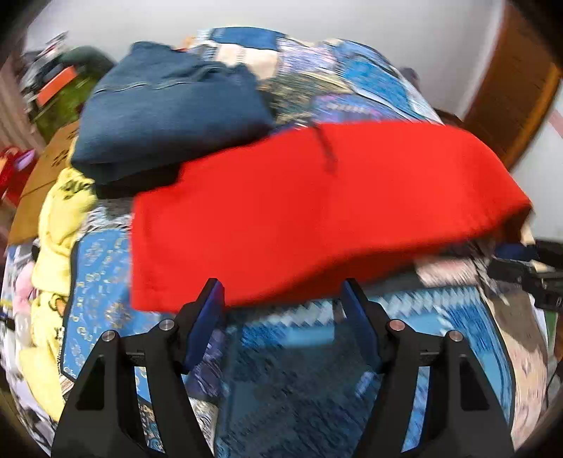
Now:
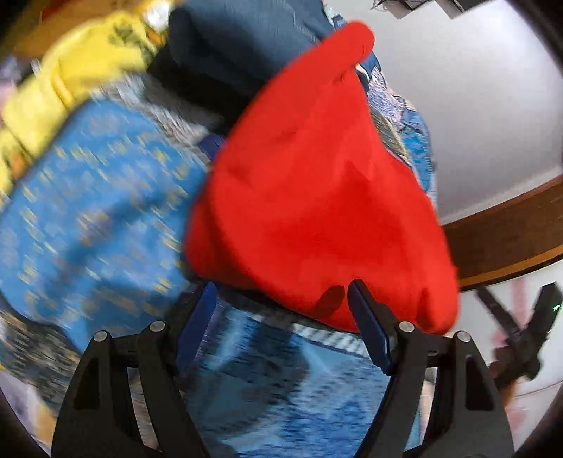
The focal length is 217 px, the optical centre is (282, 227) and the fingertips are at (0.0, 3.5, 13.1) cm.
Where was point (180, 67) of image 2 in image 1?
[108, 185]
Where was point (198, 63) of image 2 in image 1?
[114, 175]
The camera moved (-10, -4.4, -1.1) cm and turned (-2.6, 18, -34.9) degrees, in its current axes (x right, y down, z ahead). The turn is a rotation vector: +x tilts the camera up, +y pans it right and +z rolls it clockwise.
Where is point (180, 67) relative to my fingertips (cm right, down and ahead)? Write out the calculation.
In image 1: (108, 185)
Lens distortion: too large to triangulate
Estimated depth ~ 15.5 cm
Right of the camera ~ -10.2 cm
Down from the camera ~ -16.0 cm
From the fingertips = (right, down, depth) - fingertips = (-10.2, -16.0, 15.5) - (0.0, 3.5, 13.1) = (-10.2, -19.5, 2.4) cm
Is that point where the fingertips would close? no
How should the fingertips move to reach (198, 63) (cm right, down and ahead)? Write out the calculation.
In image 1: (114, 175)
Lens distortion: too large to triangulate
Estimated depth ~ 14.4 cm
Right of the camera ~ -7.7 cm
Down from the camera ~ -14.9 cm
From the fingertips = (right, down, depth) - fingertips = (-7.7, -14.9, 14.4) - (0.0, 3.5, 13.1) = (-7.7, -18.4, 1.3) cm
Is that point where the fingertips would close? no
